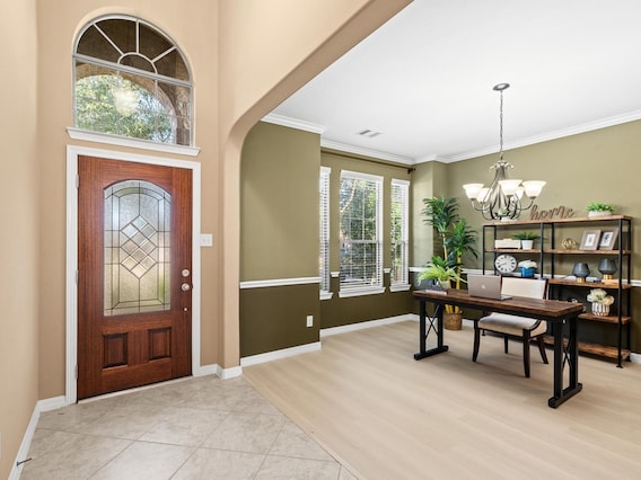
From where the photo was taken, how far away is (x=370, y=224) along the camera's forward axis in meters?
5.69

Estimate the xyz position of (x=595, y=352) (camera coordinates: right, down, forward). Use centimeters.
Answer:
(323, 132, 395)

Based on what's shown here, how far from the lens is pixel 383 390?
3194 mm

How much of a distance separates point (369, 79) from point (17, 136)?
2758 mm

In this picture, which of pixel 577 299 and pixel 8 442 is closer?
pixel 8 442

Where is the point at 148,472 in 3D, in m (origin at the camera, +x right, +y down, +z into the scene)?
(-1.02, 1.39, 2.03)

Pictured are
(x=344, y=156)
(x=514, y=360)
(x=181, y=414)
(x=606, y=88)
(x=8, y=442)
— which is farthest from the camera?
(x=344, y=156)

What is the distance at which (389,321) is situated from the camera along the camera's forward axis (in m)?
5.80

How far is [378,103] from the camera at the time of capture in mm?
3800

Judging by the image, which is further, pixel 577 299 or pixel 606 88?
pixel 577 299

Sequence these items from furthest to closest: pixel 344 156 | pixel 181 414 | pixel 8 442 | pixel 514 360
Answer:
pixel 344 156 > pixel 514 360 > pixel 181 414 > pixel 8 442

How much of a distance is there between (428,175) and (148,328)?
4.91 meters

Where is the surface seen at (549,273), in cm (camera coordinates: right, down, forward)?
(320, 47, 471)

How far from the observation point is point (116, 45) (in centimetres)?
315

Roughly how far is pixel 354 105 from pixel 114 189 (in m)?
2.61

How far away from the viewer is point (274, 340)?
403 centimetres

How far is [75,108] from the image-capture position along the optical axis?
2910 millimetres

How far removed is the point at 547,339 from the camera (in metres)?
4.44

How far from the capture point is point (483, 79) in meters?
3.21

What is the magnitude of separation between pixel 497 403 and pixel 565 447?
25.5 inches

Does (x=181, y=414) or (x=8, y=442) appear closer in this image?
(x=8, y=442)

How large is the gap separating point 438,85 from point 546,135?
2.47 metres

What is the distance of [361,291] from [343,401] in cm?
261
